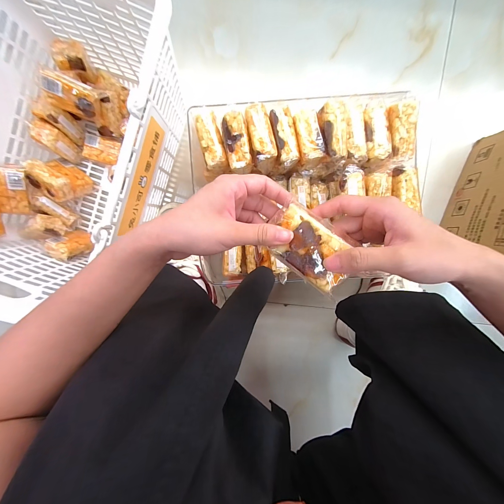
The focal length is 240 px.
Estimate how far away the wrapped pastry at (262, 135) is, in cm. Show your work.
Endpoints: (255, 103), (269, 175)
True size ≈ 10.9 cm
Size in the image = √((269 − 255)² + (175 − 103)²) = 73 px
Depth = focal length × true size ÷ size in the image = 240 × 10.9 ÷ 73 = 35.8 cm
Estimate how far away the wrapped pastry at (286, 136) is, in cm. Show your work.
Endpoints: (280, 107), (288, 173)
True size ≈ 10.2 cm
Size in the image = √((288 − 280)² + (173 − 107)²) = 66 px
Depth = focal length × true size ÷ size in the image = 240 × 10.2 ÷ 66 = 37.1 cm
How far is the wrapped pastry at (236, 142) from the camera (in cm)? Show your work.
Endpoints: (230, 110), (241, 173)
True size ≈ 9.7 cm
Size in the image = √((241 − 230)² + (173 − 110)²) = 64 px
Depth = focal length × true size ÷ size in the image = 240 × 9.7 ÷ 64 = 36.4 cm
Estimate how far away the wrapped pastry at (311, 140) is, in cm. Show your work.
Endpoints: (304, 109), (313, 170)
True size ≈ 9.1 cm
Size in the image = √((313 − 304)² + (170 − 109)²) = 62 px
Depth = focal length × true size ÷ size in the image = 240 × 9.1 ÷ 62 = 35.2 cm
